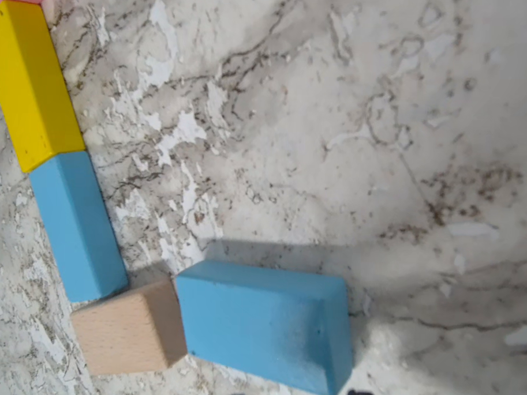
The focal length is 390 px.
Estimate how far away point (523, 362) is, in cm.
9.2
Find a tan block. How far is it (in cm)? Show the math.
Position in the image: (127, 329)
Edge pixels: (119, 295), (145, 371)
Size in pixels = sqrt((145 - 119)^2 + (371 - 295)^2) = 80 px
Physical size: about 3.0 cm
Depth = focal length * physical size / size in pixels = 390 * 3.0 / 80 = 14.6 cm
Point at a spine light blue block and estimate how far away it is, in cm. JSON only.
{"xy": [265, 320], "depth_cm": 11.3}
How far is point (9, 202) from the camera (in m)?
0.22
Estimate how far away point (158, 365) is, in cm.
14.7
